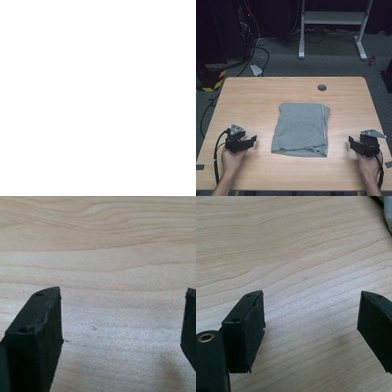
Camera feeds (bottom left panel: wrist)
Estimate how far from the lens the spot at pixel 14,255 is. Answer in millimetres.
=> 153mm.
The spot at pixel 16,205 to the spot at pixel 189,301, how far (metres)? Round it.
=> 0.14m.
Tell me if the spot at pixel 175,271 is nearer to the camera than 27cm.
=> Yes.
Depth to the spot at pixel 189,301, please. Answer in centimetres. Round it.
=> 9cm.
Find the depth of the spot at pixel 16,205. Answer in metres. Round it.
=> 0.18m.
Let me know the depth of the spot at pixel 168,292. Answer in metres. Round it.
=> 0.14m.
